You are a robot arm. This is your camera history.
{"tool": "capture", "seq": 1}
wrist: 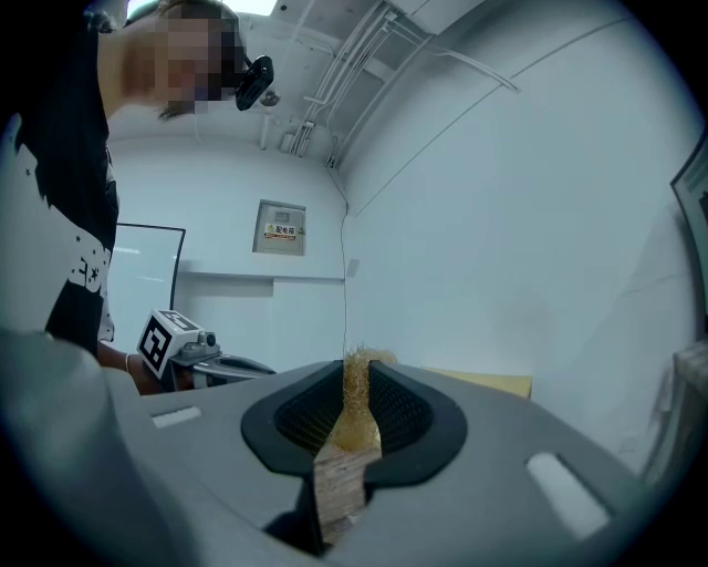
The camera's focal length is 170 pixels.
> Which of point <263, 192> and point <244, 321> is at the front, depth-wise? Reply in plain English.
From the camera's viewpoint, the closer of point <263, 192> and point <244, 321> is point <244, 321>.
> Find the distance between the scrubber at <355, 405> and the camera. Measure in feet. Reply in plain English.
The z-distance from the camera to the scrubber at <355, 405> is 0.3 feet.
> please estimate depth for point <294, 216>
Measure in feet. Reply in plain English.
Point <294, 216> has a depth from the camera of 5.1 feet.
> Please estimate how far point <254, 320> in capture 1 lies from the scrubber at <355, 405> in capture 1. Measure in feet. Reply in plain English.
Straight-line distance, point <254, 320> in capture 1 to the scrubber at <355, 405> in capture 1: 4.7 feet.
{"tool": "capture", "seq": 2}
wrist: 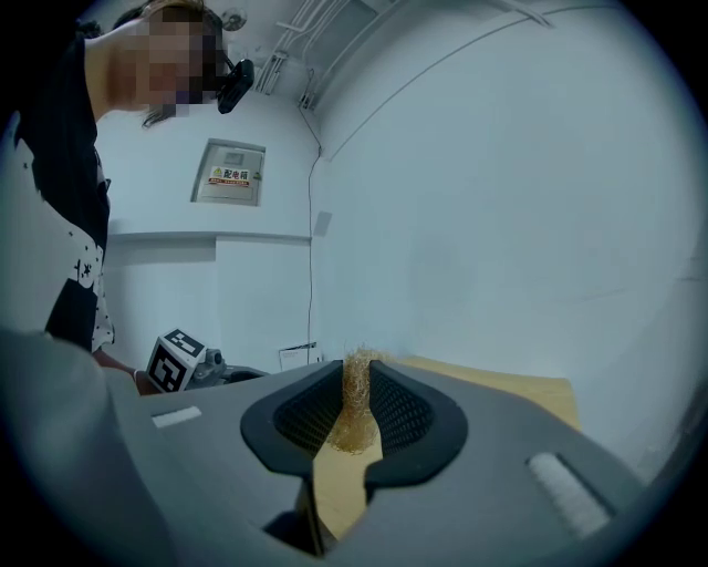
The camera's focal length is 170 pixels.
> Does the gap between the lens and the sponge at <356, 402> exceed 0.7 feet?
no
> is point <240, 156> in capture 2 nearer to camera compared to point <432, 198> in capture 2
no
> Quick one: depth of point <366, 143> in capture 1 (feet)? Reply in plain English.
The distance from the camera to point <366, 143> in capture 1 is 5.0 feet.
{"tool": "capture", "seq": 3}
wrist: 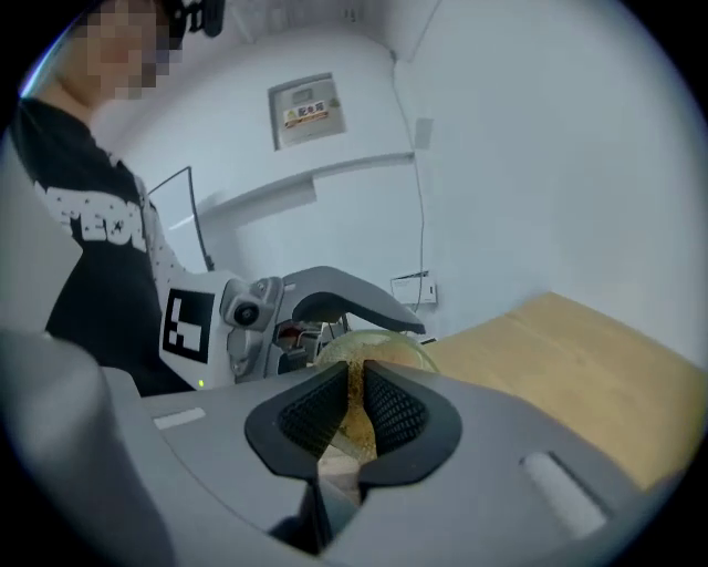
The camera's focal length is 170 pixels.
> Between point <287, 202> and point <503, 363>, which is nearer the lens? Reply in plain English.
For point <503, 363> versus point <287, 202>, closer to the camera is point <503, 363>.
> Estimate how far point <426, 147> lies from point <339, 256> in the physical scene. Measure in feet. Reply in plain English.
The distance from point <339, 256> to point <426, 147> is 2.9 feet.
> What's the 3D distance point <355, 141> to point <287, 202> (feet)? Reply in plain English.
The real-world distance between point <355, 141> and point <287, 202> is approximately 2.0 feet.
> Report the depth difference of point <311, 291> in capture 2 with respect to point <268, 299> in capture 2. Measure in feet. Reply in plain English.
With point <268, 299> in capture 2 set to zero depth, point <311, 291> in capture 2 sits at 0.6 feet.
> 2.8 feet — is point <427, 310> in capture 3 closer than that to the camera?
no
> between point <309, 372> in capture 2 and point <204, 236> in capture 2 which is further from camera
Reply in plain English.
Between point <309, 372> in capture 2 and point <204, 236> in capture 2, the object deeper in the scene is point <204, 236> in capture 2.
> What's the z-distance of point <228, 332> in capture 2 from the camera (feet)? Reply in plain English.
The scene depth at point <228, 332> in capture 2 is 2.8 feet.
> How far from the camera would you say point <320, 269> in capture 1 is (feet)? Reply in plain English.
The scene depth at point <320, 269> in capture 1 is 4.9 feet.
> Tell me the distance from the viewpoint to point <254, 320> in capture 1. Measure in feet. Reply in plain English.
Point <254, 320> in capture 1 lies at roughly 4.1 feet from the camera.
